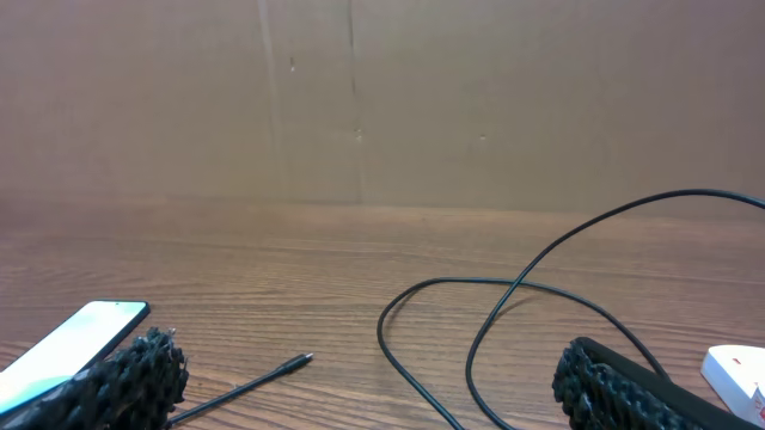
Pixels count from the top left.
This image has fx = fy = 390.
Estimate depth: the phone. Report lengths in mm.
That's 377 mm.
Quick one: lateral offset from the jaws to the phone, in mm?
Should be 287 mm to the left.
